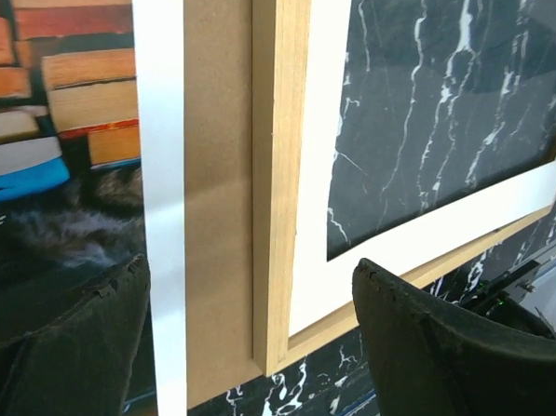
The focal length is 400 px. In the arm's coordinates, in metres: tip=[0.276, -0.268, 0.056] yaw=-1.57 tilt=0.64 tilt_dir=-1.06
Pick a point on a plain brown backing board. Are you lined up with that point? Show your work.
Plain brown backing board: pixel (218, 6)
Spot straight below the gripper: (201, 214)
Gap right in the picture ≈ 0.012 m
Gap up in the picture ≈ 0.081 m
Picture right, in the arm's axes = (cos(yaw), sin(yaw)) = (cos(-1.57), sin(-1.57)) = (0.001, -1.000)
Picture up, in the arm's axes = (-sin(yaw), cos(yaw)) = (1.000, 0.001)
Move = gap right · picture right + gap up · picture up = 0.012 · (0.001, -1.000) + 0.081 · (1.000, 0.001) = (0.081, -0.012) m
Goal = tip + move = (0.276, -0.268) + (0.081, -0.012) = (0.357, -0.280) m
Distance to move = √(0.081² + (-0.012)²) = 0.082 m
Lined up (within 0.02 m)? 0.082 ≥ 0.02, so no
